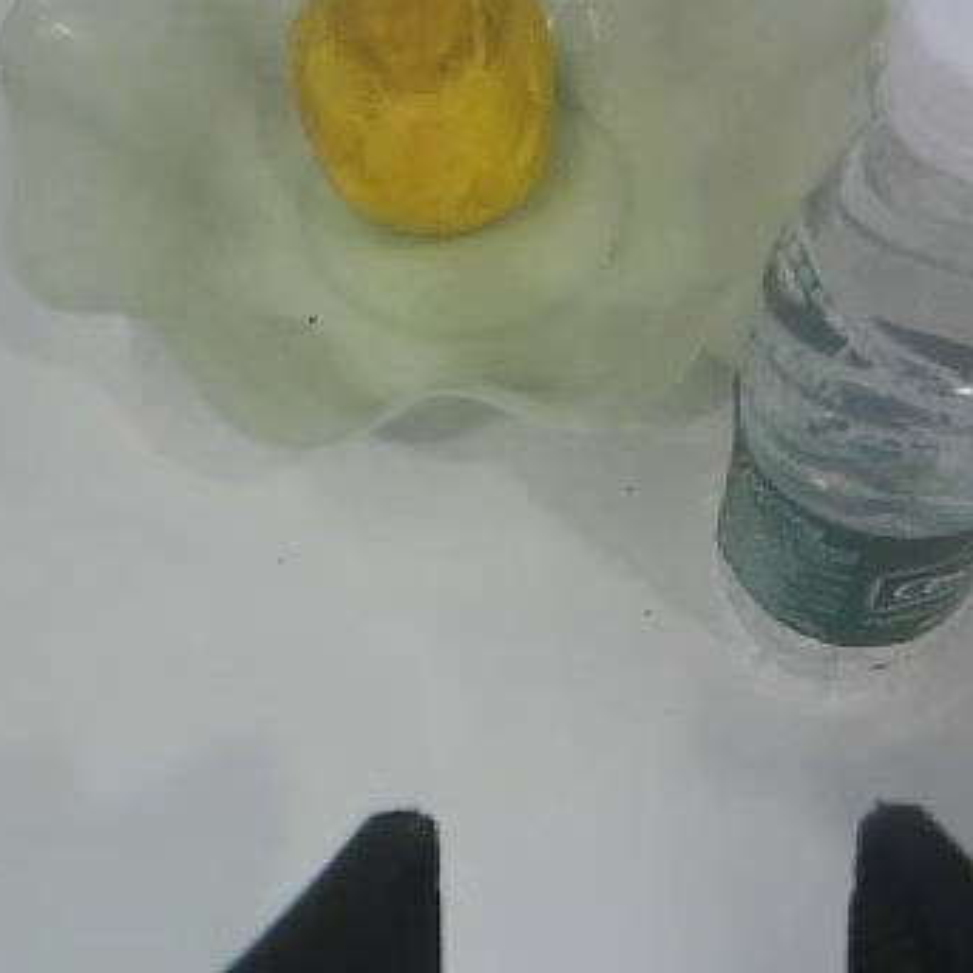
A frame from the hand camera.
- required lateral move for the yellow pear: Left.
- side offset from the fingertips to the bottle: Right: 4.4cm.
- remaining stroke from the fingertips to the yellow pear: 24.0cm.
